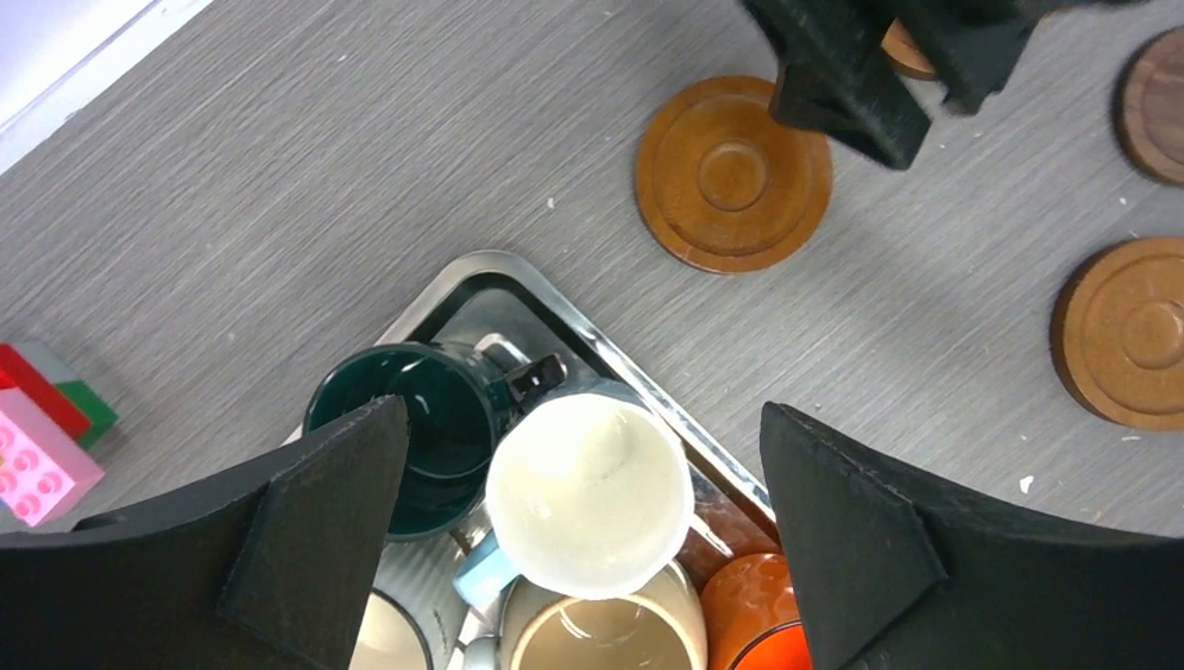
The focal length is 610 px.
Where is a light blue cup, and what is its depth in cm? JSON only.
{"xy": [589, 496], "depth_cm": 25.8}
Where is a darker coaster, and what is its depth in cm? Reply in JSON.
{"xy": [1152, 90], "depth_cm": 33.2}
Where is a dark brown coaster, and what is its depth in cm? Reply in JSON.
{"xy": [1120, 306], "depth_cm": 33.6}
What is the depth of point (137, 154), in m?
0.347
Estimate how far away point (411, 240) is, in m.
0.347
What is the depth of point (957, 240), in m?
0.343
